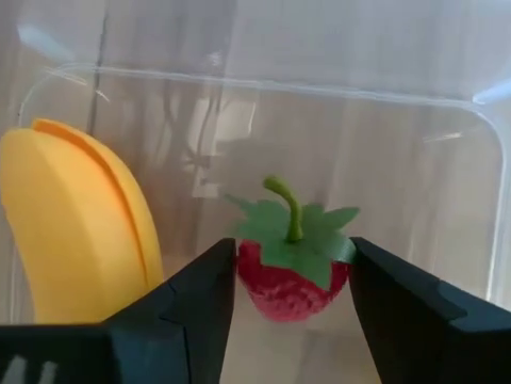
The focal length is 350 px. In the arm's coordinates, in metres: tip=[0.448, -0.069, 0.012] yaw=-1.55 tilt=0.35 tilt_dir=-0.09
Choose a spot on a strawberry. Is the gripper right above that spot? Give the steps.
Strawberry: at (292, 266)
Going straight down, the gripper lands at: (292, 252)
Offset right in the picture: about -0.002 m
Offset up in the picture: about -0.001 m
Picture right, in the arm's axes = (cos(yaw), sin(yaw)) = (cos(-1.55), sin(-1.55)) = (0.021, -1.000)
Picture up, in the arm's axes = (-sin(yaw), cos(yaw)) = (1.000, 0.021)
Move = offset right * picture right + offset up * picture up = -0.002 * (0.021, -1.000) + (-0.001) * (1.000, 0.021) = (-0.001, 0.002) m
New position = tip + move = (0.448, -0.069) + (-0.001, 0.002) = (0.447, -0.067) m
Distance to move = sqrt((-0.001)^2 + 0.002^2) = 0.002 m
Lined up (within 0.02 m)? 0.002 < 0.02, so yes
